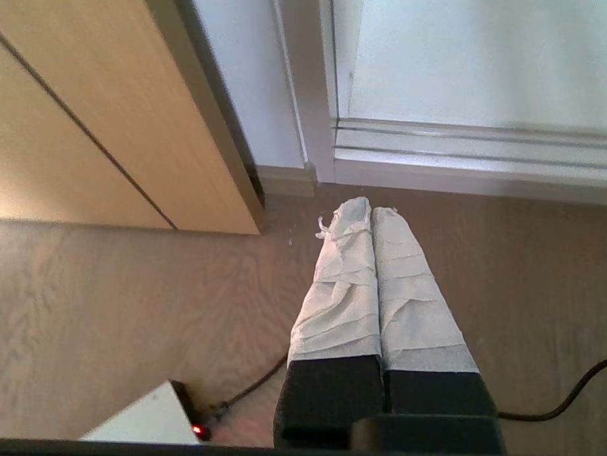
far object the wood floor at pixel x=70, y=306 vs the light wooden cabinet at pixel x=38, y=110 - The wood floor.
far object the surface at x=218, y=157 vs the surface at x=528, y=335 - The surface at x=528, y=335.
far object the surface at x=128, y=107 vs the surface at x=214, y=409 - The surface at x=214, y=409.
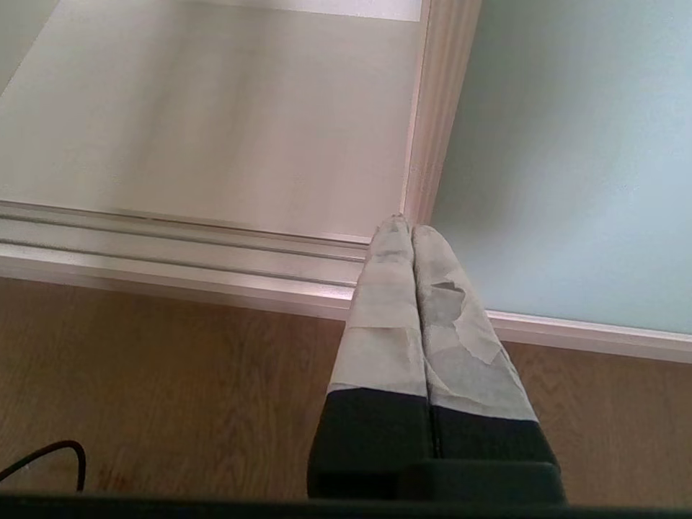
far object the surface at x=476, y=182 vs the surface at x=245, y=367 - The surface at x=245, y=367.
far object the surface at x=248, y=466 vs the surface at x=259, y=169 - The surface at x=259, y=169.
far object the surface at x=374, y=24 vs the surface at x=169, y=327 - The surface at x=374, y=24.
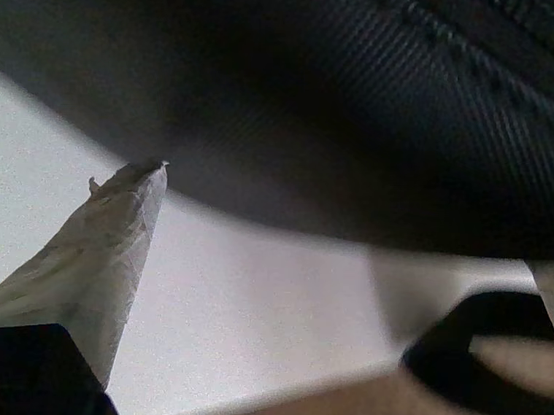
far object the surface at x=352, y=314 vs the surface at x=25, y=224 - The surface at x=352, y=314.
